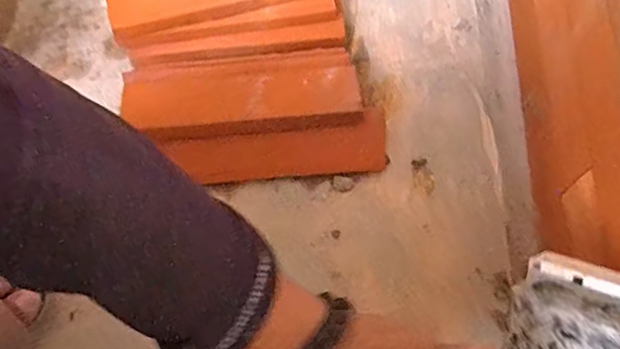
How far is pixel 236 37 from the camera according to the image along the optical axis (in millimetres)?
576

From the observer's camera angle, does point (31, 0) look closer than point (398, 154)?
No

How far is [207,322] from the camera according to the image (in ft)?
0.920

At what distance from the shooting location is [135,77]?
54.1 centimetres

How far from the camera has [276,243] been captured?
52.4 cm

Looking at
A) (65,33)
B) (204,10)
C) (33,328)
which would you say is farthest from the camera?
(65,33)

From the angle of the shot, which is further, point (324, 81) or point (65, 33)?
point (65, 33)

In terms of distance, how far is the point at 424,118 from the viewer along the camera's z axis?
1.886 feet

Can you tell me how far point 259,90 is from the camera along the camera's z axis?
1.720ft

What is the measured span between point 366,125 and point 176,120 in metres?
0.179

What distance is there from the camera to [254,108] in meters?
0.515

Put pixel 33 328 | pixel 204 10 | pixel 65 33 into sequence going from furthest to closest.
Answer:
1. pixel 65 33
2. pixel 204 10
3. pixel 33 328

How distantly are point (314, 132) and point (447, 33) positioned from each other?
0.214 m

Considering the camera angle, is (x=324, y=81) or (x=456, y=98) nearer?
(x=324, y=81)

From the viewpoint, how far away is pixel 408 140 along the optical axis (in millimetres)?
566

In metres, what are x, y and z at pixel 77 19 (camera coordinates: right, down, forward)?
(-0.274, -0.183, 0.639)

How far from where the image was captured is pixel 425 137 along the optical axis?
0.568 metres

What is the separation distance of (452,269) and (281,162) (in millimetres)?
193

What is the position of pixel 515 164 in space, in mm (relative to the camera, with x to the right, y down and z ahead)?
(209, -10, 553)

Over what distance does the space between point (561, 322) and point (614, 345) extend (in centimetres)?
2.7

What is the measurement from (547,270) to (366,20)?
38.1 centimetres

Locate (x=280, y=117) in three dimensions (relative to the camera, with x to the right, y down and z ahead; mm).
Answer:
(-28, -54, 515)

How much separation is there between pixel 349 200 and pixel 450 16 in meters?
0.254
